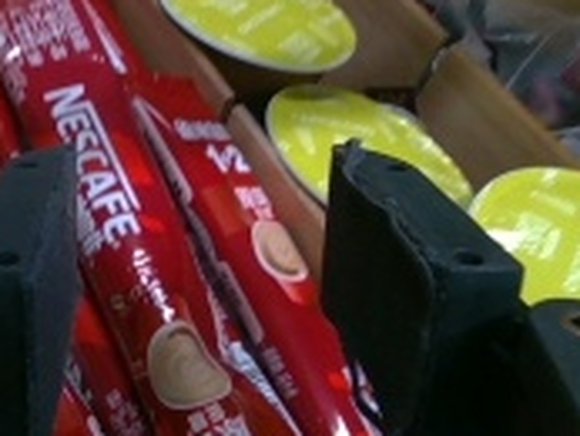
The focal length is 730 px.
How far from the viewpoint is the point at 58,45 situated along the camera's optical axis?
0.149m

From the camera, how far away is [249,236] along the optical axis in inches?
5.61

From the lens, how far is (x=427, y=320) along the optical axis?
78 millimetres

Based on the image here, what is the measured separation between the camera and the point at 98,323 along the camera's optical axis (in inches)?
4.94

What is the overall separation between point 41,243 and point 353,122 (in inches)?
4.46

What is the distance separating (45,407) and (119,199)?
5.7cm

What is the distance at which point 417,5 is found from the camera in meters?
0.205

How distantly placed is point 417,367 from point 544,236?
8.6cm

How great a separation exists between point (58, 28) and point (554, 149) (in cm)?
11.8

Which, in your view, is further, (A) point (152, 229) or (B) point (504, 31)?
(B) point (504, 31)

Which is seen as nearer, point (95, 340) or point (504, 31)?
point (95, 340)

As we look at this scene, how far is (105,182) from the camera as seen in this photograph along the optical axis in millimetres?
130

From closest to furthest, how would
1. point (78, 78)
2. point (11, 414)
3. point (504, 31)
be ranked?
point (11, 414) < point (78, 78) < point (504, 31)

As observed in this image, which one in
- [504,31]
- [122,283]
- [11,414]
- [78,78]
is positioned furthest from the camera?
[504,31]

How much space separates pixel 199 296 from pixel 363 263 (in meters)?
0.044

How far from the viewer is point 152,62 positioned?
17.7cm

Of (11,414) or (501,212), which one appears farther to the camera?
(501,212)

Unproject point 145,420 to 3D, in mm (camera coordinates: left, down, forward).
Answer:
(24, 33, 120)

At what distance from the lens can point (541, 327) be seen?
0.239ft

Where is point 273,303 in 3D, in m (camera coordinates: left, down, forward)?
(0.004, 0.016, 0.139)

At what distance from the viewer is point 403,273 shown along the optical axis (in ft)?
0.272

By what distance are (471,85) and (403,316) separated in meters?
0.127

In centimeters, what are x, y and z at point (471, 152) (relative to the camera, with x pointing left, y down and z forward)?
(-4.6, -1.7, 20.2)
